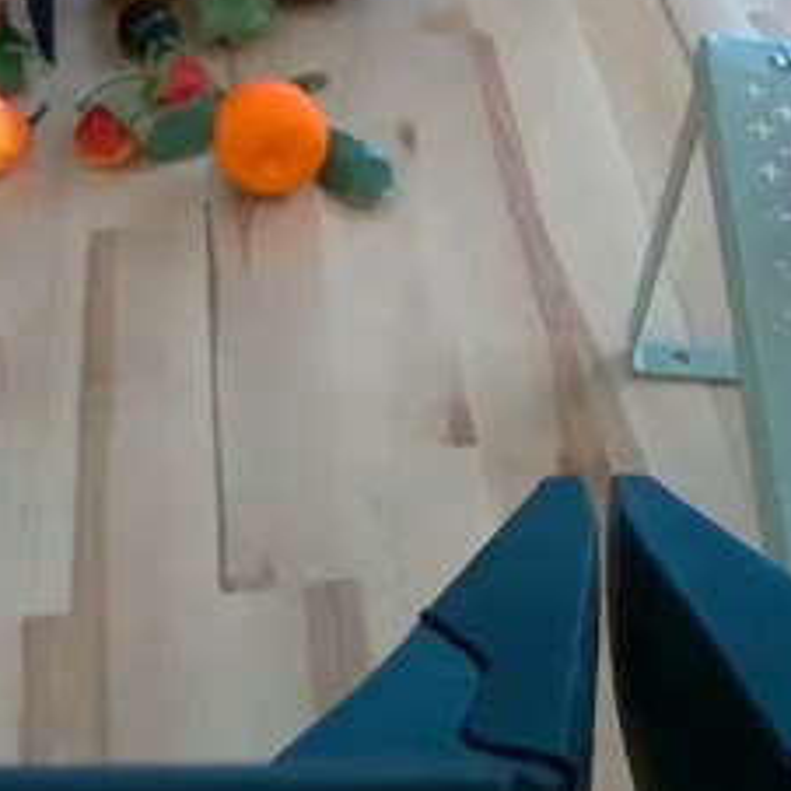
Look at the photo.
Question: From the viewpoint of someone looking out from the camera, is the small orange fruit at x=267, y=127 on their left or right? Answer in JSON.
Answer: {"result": "left"}

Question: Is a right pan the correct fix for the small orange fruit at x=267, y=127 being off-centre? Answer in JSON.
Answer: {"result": "no"}

